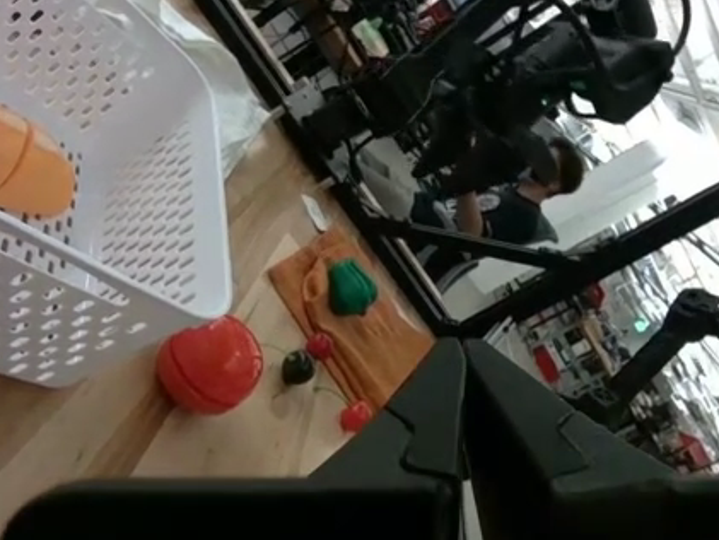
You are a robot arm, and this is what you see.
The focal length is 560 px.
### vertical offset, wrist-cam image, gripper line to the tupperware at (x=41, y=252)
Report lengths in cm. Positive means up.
0.2

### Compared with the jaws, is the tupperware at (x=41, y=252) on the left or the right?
left

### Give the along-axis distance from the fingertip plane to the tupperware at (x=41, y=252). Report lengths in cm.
6.9

